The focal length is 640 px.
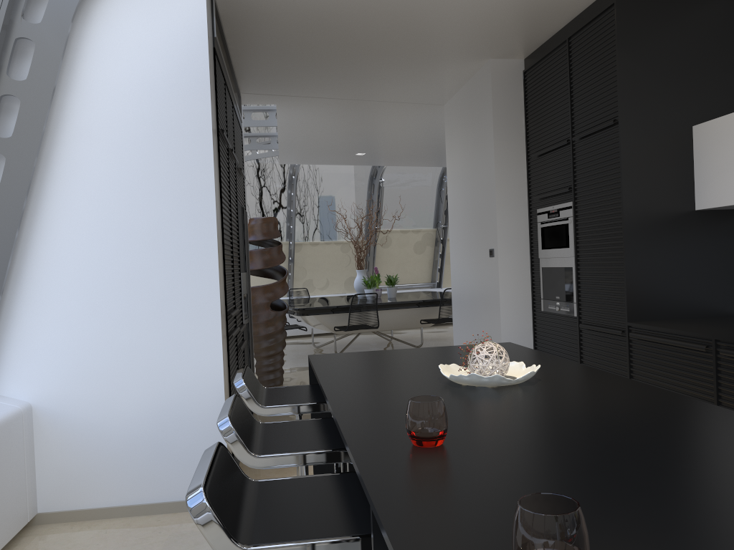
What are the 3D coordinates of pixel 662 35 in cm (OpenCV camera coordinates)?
(179, -145, 386)

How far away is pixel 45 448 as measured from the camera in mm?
3299

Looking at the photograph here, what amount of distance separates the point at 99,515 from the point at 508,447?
271 cm

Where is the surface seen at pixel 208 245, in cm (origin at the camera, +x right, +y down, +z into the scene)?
(-84, -16, 339)

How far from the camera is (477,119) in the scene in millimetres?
5559

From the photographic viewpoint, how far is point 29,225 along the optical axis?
3.28 m

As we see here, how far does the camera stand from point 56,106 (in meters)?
3.29

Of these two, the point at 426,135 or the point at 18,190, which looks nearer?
the point at 18,190

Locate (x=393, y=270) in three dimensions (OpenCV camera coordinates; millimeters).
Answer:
(529, -92, 12504)

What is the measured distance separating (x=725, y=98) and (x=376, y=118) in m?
3.88

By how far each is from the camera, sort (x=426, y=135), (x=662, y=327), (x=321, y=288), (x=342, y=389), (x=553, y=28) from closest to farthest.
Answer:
(x=342, y=389) → (x=662, y=327) → (x=553, y=28) → (x=426, y=135) → (x=321, y=288)

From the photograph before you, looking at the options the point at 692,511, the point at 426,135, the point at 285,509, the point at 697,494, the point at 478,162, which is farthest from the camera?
the point at 426,135

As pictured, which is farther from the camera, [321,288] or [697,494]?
[321,288]

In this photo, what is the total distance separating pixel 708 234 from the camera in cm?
392

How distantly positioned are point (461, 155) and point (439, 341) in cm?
459

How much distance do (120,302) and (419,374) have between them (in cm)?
180

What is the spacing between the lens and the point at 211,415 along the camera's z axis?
3403mm

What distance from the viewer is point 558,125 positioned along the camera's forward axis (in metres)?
4.66

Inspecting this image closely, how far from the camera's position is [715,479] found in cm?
116

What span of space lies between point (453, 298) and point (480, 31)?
2887 mm

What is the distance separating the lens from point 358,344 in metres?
10.2

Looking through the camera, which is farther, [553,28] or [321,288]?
[321,288]

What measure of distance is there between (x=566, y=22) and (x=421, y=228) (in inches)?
321
